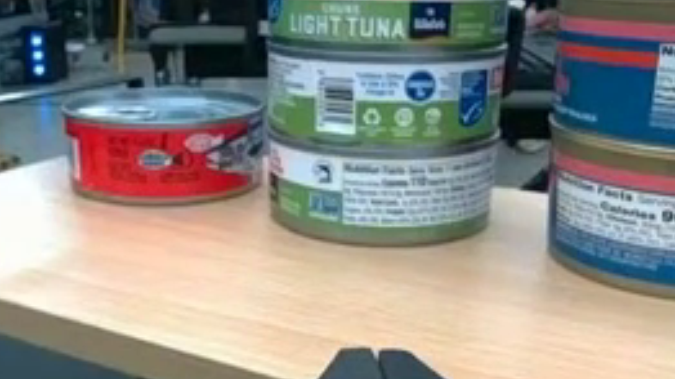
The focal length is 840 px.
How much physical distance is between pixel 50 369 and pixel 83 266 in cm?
27.1

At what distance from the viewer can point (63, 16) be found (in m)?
5.587

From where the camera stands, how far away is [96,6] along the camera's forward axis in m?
5.598

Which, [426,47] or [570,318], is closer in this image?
[570,318]

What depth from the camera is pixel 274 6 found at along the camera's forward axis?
0.960 ft

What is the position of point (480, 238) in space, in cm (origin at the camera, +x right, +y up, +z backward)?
(5.0, -1.8, -29.7)

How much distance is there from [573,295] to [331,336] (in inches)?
3.05

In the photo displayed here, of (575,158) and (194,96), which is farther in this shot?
(194,96)

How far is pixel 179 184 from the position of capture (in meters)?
0.329

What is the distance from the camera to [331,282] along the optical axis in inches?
9.99

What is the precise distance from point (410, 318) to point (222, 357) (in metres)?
0.055

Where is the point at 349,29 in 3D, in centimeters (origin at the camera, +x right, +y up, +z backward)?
(0.3, 5.0, -27.1)

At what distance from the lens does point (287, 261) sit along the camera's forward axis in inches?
10.66

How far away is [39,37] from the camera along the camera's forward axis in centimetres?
561.9

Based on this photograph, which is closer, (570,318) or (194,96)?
(570,318)

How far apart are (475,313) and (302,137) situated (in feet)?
0.299

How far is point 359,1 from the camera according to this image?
26.7 centimetres

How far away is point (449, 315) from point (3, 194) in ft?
0.663

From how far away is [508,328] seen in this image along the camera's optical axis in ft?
0.738

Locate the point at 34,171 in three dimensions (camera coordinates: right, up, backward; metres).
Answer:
(-0.138, 0.008, -0.376)

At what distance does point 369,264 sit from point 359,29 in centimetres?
7.4

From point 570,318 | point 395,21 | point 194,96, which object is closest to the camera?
point 570,318

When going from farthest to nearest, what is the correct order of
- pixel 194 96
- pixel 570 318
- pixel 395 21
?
pixel 194 96, pixel 395 21, pixel 570 318
